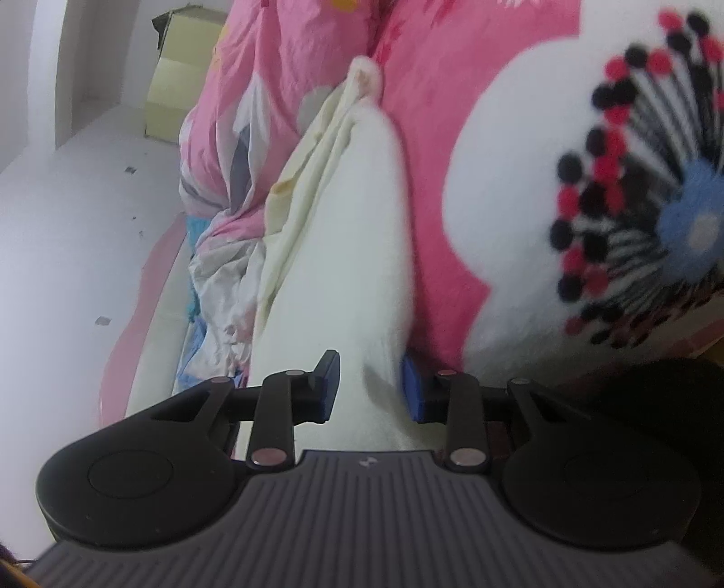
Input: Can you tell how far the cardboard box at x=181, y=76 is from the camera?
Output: Around 1835 millimeters
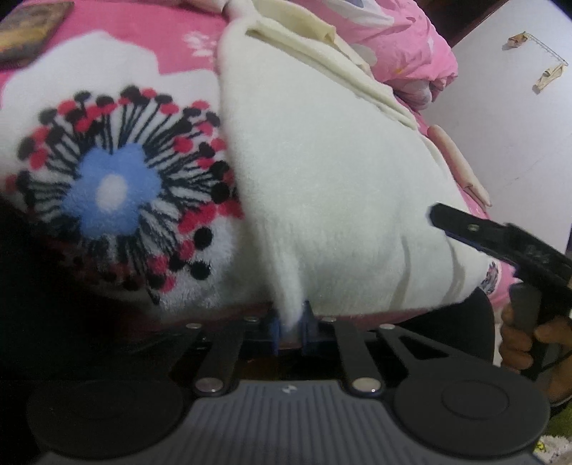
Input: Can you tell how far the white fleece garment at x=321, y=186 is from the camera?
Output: Around 158 millimeters
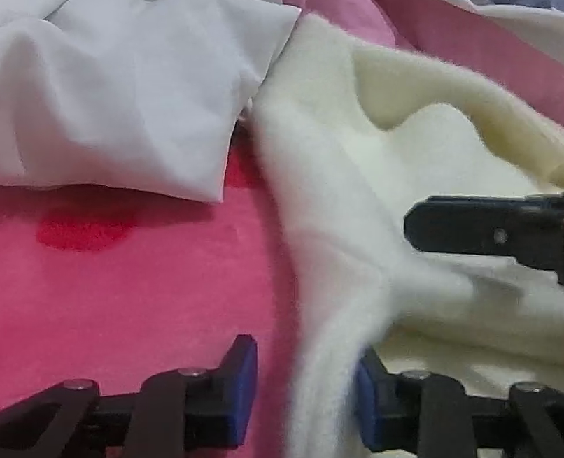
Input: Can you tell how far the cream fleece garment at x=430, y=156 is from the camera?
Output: Around 261 millimeters
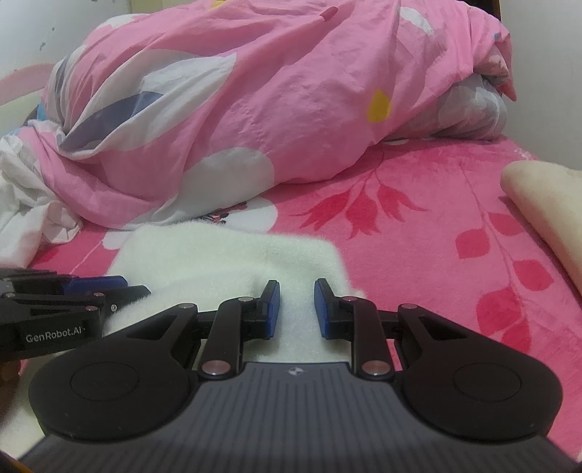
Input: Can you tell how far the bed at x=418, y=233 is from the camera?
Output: Around 263 millimeters
